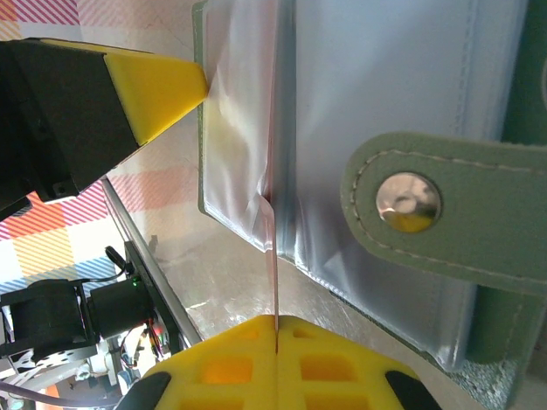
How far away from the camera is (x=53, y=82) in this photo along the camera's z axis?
127 mm

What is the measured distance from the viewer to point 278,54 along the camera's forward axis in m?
0.106

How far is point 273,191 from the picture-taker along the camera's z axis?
0.395 feet

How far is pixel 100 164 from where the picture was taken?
0.141 meters

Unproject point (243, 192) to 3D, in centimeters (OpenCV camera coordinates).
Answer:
(-1.2, -0.5, 13.9)

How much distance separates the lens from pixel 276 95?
0.364 ft

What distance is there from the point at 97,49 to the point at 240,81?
5.7cm

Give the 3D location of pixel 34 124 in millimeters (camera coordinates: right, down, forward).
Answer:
(-94, -32, 133)

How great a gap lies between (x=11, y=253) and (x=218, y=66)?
0.683 metres

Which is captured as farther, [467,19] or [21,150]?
[21,150]

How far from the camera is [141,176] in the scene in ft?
1.163

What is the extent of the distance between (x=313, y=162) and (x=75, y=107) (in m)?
0.095

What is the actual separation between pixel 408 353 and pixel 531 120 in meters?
0.072

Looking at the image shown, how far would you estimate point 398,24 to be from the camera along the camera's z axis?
75 mm

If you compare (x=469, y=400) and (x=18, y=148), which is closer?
(x=469, y=400)

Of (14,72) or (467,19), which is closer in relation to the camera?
(467,19)

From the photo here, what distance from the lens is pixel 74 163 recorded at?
0.455 feet
